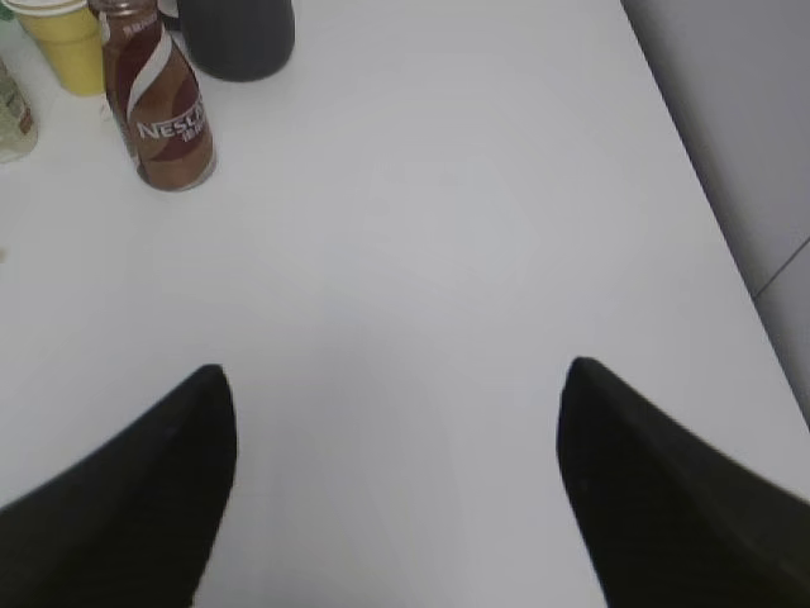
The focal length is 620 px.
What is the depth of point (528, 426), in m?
0.358
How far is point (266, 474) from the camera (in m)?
0.335
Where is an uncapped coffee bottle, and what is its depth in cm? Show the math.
Pixel: (160, 112)
Endpoints: (109, 102), (196, 79)
Size in pixels = sqrt((196 - 109)^2 + (102 - 79)^2) = 90 px
Physical size: about 5.4 cm
Depth = focal length * physical size / size in pixels = 620 * 5.4 / 90 = 37.2 cm
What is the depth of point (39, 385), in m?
0.354
